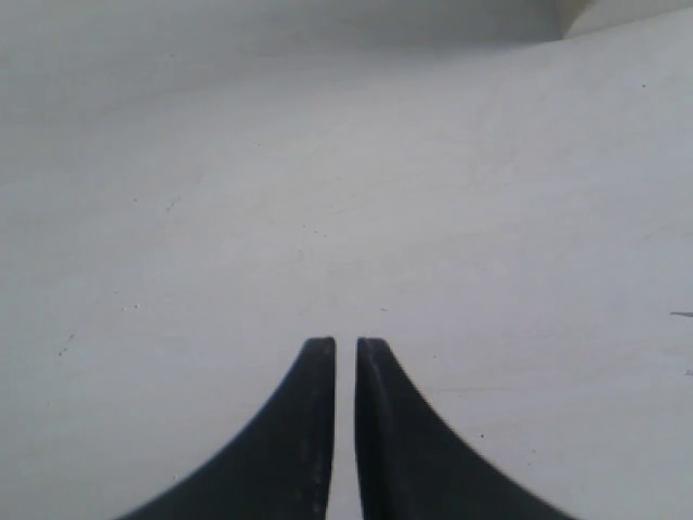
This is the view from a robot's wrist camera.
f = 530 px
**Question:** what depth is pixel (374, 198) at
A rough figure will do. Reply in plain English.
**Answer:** The distance from the camera to pixel (374, 198) is 13 inches.

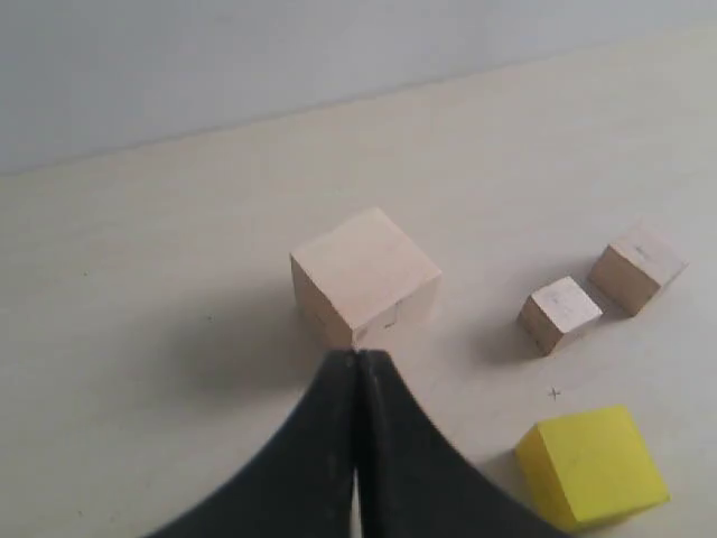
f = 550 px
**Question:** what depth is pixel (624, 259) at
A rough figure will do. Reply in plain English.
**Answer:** The distance from the camera to pixel (624, 259) is 17 inches.

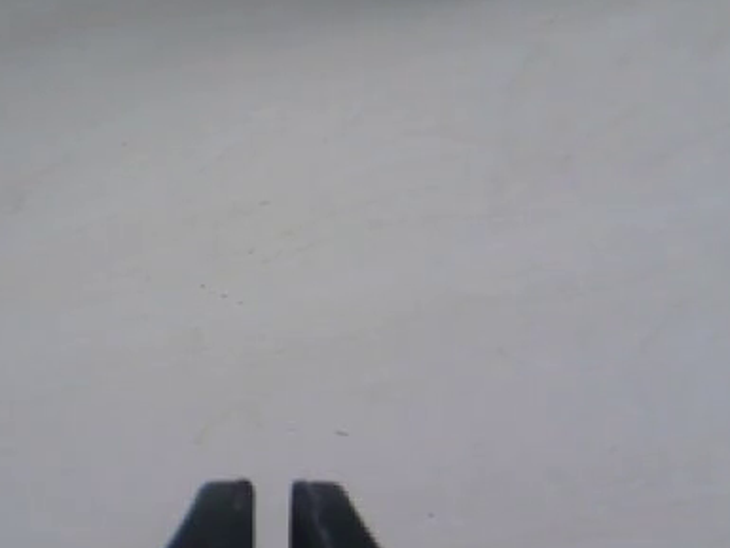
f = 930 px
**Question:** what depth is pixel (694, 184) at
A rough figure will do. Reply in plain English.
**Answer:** The distance from the camera to pixel (694, 184) is 12 inches.

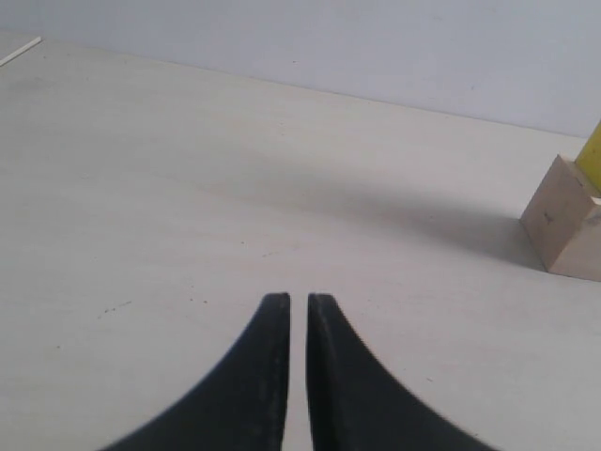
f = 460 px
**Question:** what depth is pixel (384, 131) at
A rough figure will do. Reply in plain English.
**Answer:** The distance from the camera to pixel (384, 131) is 23 inches.

